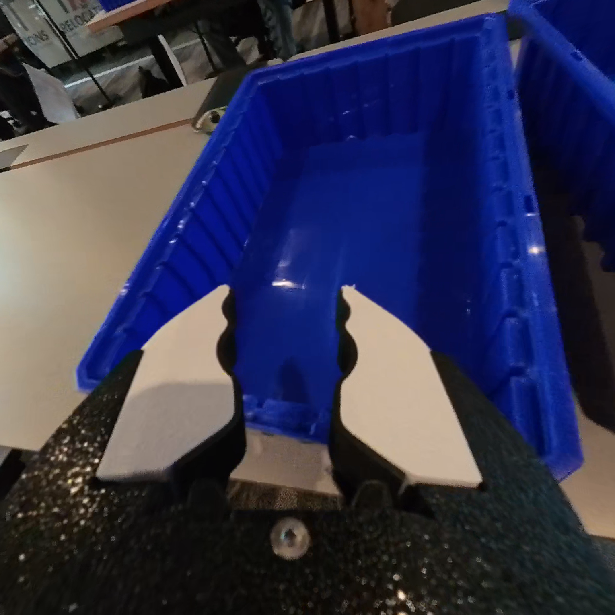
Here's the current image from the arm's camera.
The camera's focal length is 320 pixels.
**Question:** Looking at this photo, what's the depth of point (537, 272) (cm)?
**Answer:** about 17.2 cm

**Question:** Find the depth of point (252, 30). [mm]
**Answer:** about 1979 mm

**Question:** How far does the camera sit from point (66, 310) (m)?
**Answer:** about 0.399 m

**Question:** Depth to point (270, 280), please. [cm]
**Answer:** about 34.4 cm

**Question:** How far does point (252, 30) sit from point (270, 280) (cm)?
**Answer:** about 234.3 cm

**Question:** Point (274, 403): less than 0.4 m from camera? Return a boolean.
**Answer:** true

